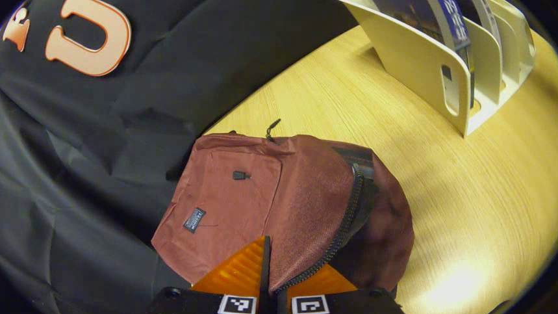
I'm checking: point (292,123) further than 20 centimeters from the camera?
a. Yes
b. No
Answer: a.
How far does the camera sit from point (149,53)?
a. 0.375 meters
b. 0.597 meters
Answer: a.
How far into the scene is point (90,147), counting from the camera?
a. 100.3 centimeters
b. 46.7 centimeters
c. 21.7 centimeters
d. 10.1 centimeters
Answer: b.
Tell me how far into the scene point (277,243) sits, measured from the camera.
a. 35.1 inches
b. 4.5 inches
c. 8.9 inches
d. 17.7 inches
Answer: b.
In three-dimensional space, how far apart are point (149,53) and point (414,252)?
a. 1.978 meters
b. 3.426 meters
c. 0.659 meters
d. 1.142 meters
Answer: c.
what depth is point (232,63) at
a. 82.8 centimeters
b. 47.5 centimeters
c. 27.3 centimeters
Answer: b.
